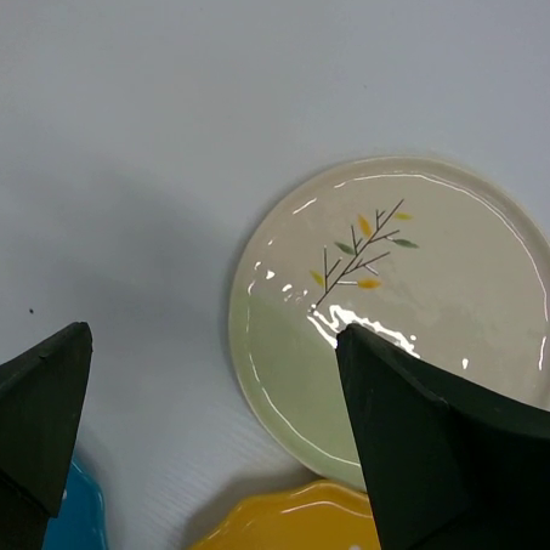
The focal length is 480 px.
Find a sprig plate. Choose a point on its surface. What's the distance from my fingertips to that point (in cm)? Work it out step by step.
Where the fingertips would meet: pixel (212, 334), depth ≈ 14.9 cm
Sprig plate: pixel (431, 271), depth ≈ 30.2 cm
Forward = object depth - fingertip depth = 30.2 - 14.9 = 15.3 cm
Right of the fingertips ≈ 13.6 cm
Down from the fingertips ≈ -1.7 cm
Distance = √(forward² + right² + down²) = √(15.3² + 13.6² + (-1.7)²) = 20.5 cm
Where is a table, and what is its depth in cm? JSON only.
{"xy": [67, 151], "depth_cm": 32.1}
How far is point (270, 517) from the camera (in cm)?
29.7
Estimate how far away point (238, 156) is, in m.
0.32
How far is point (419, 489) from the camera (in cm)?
9.0
